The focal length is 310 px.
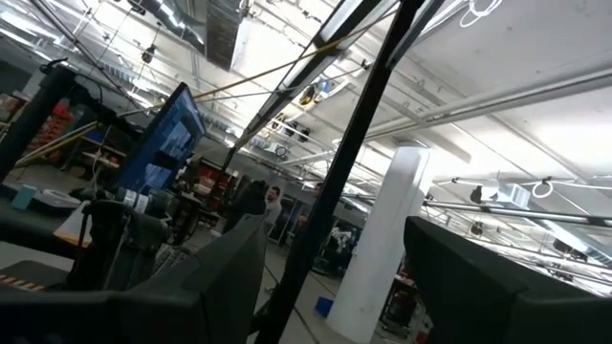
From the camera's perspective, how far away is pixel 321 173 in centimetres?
514.0

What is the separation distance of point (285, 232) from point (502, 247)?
331.9 centimetres

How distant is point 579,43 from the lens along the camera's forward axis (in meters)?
1.90

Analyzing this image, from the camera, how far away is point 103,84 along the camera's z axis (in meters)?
4.54

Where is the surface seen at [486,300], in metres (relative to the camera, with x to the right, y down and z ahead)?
(0.037, 0.026, 0.064)

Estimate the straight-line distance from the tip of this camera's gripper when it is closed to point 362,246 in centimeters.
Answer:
396.9

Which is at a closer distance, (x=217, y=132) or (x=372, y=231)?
(x=372, y=231)

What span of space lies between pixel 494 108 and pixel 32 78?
5586mm

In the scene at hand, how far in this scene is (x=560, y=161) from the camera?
301.7 cm

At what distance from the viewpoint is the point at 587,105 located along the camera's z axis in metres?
2.30

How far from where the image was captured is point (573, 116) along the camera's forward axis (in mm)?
2468

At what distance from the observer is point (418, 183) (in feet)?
12.67

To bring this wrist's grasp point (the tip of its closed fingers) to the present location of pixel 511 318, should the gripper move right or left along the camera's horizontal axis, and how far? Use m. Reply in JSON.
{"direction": "right", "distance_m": 0.028}

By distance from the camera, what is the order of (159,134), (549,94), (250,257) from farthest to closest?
(549,94)
(159,134)
(250,257)

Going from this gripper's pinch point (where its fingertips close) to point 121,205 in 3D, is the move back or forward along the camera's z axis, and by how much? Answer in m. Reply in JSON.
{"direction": "forward", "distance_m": 0.245}

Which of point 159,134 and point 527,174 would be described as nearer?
point 159,134

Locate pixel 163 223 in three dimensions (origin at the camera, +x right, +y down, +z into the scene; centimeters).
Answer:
(-17.0, 5.7, 36.1)

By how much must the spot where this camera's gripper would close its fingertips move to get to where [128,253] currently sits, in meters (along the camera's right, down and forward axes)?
(-0.194, 0.061, 0.204)

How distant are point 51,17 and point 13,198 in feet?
15.64

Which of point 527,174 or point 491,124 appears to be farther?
point 527,174

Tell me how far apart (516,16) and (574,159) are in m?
1.82

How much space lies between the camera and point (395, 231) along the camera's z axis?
12.491ft

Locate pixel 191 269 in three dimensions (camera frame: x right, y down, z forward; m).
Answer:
(-0.025, 0.021, 0.067)

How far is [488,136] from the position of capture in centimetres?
322.7

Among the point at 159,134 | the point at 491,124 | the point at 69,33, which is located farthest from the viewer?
the point at 69,33

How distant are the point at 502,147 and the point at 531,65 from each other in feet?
4.33

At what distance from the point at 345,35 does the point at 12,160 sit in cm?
143.0
